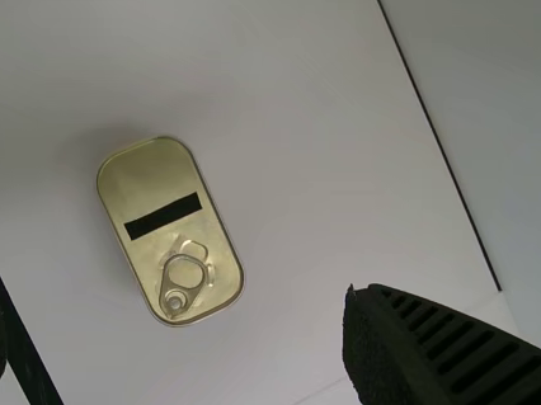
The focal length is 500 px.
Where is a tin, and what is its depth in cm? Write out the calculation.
Pixel: (168, 231)
Endpoints: (132, 145), (208, 315)
Span in the image = sqrt((208 - 132)**2 + (315 - 145)**2) = 186 px
Actual span ~ 10.0 cm
Distance = focal length * actual span / span in the image = 500 * 10.0 / 186 = 26.9 cm
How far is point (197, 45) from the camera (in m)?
0.321
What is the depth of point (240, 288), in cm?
27.5
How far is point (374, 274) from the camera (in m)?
0.340
